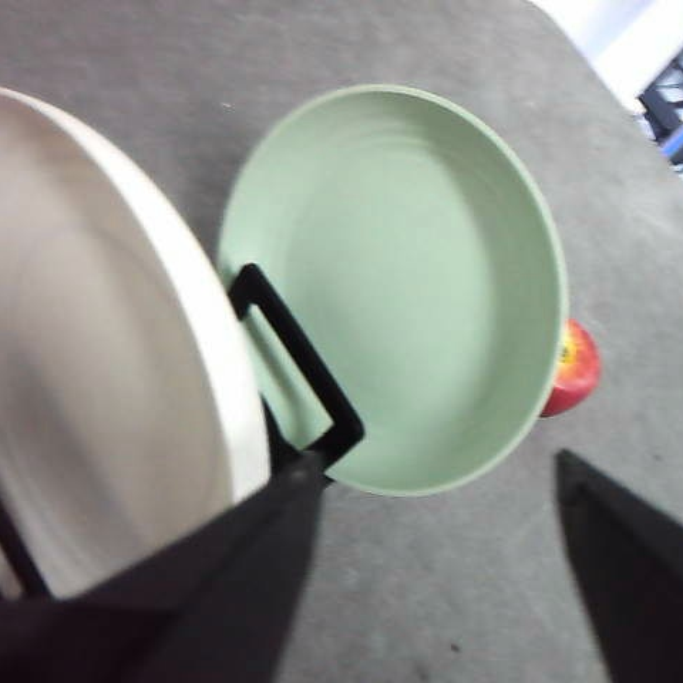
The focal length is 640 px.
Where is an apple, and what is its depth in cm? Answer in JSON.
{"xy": [578, 363], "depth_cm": 43.6}
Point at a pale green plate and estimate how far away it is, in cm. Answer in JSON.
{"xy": [397, 226], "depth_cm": 32.8}
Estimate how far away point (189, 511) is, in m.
0.218
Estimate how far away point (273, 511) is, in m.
0.104
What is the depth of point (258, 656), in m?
0.097
